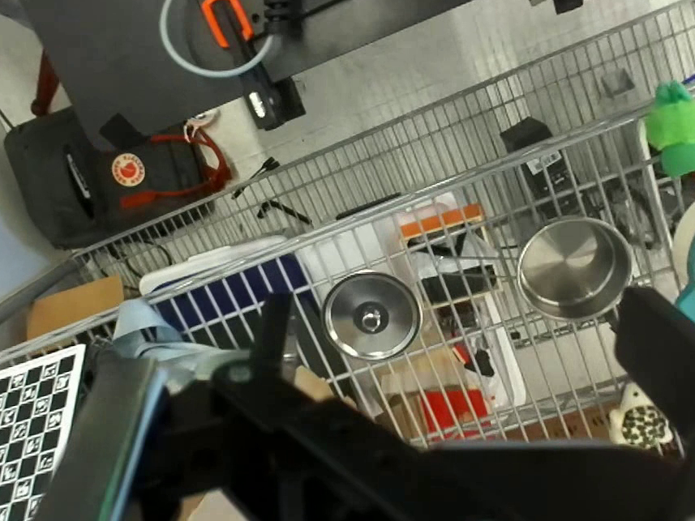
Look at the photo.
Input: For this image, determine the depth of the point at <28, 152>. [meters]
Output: 1.219 m
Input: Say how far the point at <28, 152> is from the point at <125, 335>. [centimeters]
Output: 80.9 cm
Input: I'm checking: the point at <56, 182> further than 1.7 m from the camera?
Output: nope
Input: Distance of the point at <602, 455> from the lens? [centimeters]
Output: 9.4 cm
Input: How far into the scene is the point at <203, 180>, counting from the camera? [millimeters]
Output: 1303 mm
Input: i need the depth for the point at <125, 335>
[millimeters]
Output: 599 mm
